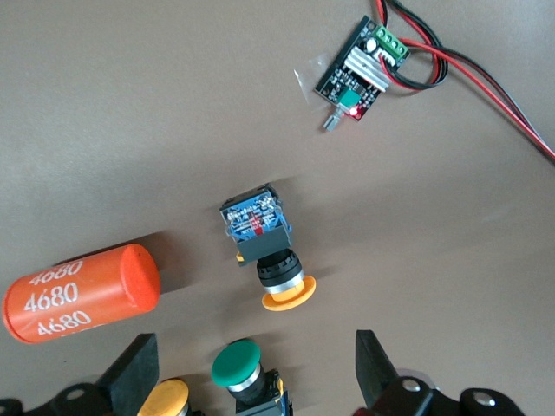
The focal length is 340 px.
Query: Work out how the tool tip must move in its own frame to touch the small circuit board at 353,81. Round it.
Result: right: 0.05 metres, up: 0.14 metres, forward: 0.05 metres
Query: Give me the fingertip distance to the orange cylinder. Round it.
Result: roughly 0.11 metres
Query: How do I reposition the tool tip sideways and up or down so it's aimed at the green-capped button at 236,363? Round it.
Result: left: 0.02 metres, down: 0.05 metres
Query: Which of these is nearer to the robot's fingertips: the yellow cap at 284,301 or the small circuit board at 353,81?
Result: the yellow cap
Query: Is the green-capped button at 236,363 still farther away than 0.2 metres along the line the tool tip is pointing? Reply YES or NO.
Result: NO
